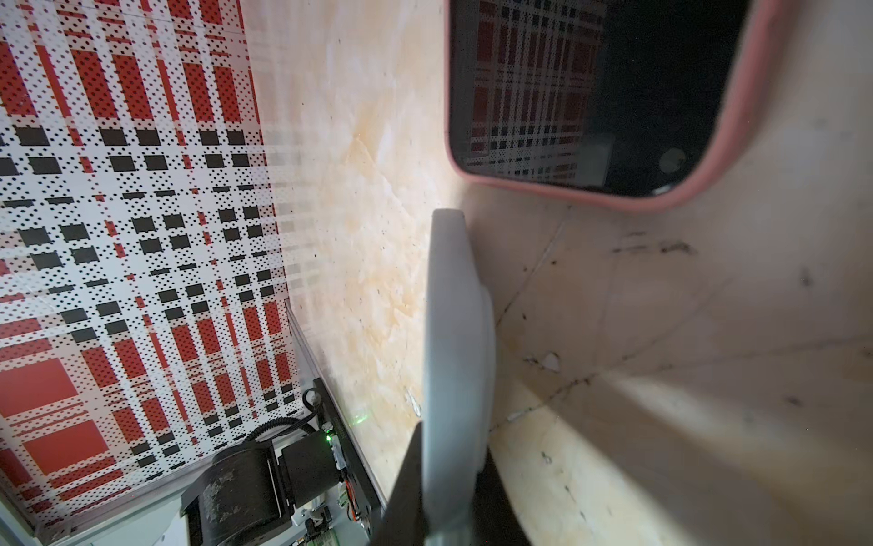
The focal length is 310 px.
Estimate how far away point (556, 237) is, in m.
0.09
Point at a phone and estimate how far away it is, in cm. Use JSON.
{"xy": [604, 99], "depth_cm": 6.0}
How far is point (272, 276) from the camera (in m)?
0.57
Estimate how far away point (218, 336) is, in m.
0.55
